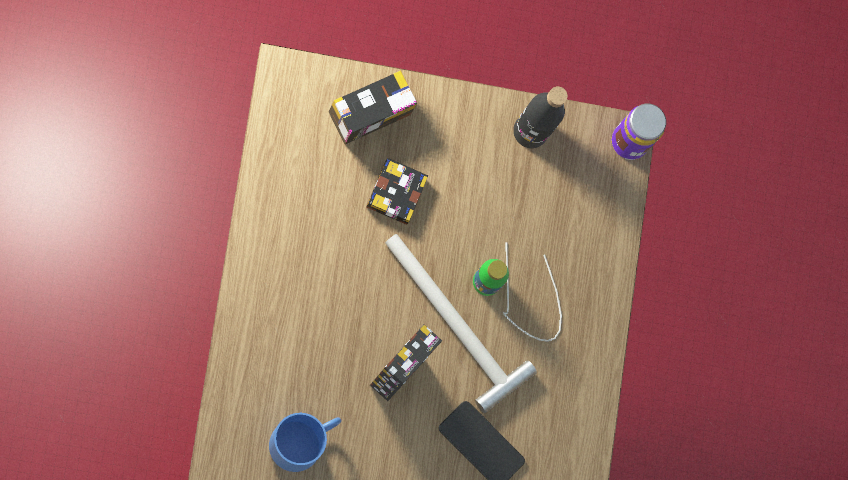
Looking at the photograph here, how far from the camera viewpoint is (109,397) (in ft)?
18.86

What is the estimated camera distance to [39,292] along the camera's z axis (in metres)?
5.77

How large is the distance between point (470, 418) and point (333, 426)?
0.23 metres

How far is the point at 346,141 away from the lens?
4.97m

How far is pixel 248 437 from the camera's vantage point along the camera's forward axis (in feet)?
15.96

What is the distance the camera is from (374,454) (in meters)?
4.89

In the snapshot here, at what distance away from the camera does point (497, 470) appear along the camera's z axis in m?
4.91

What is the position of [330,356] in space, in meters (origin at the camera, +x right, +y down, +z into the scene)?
(-0.152, 0.190, 4.914)

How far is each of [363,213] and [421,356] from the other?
0.33 m

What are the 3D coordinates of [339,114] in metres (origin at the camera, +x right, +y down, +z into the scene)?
(-0.138, -0.205, 4.934)

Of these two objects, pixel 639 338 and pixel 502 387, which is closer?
pixel 502 387

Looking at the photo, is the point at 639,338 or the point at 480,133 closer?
the point at 480,133

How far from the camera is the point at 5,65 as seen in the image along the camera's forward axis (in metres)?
5.85

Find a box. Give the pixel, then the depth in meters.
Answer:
(372, 107), 4.934 meters

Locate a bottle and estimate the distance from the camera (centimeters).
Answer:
(540, 118), 489.2 centimeters

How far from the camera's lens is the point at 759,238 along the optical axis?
601.9 cm

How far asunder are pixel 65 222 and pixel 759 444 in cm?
142.2

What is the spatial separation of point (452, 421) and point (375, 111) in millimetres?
521
